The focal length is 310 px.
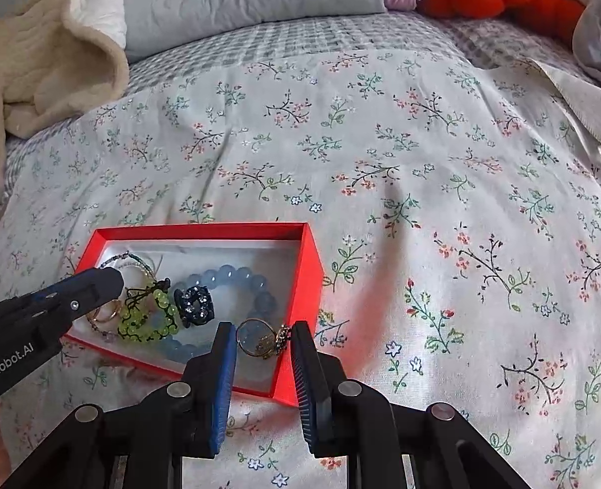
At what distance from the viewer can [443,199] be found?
0.733 feet

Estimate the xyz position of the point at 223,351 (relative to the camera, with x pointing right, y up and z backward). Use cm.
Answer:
(-2.5, -3.5, -9.4)

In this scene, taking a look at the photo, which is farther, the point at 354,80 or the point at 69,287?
the point at 354,80

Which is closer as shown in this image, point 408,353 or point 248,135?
point 408,353

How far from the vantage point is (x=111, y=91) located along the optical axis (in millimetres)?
399

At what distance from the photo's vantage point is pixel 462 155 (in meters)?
0.271

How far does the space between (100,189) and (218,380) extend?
15.11 inches

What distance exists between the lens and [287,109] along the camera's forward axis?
34.3cm

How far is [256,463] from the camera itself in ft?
0.475

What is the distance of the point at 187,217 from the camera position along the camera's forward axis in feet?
0.861

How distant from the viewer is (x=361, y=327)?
0.186 m

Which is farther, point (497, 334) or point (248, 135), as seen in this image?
point (248, 135)

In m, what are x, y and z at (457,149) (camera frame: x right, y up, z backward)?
(0.164, 0.096, -0.278)

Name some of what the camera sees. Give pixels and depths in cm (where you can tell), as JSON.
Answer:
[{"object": "small round earring", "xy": [261, 341], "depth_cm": 15.0}, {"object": "flowery bedspread", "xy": [438, 181], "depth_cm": 23.8}, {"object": "blue bead bracelet", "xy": [236, 281]}]

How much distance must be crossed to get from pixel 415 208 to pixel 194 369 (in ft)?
0.627

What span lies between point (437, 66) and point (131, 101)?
0.440m

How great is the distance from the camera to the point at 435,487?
4.8cm

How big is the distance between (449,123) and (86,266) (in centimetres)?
37.7
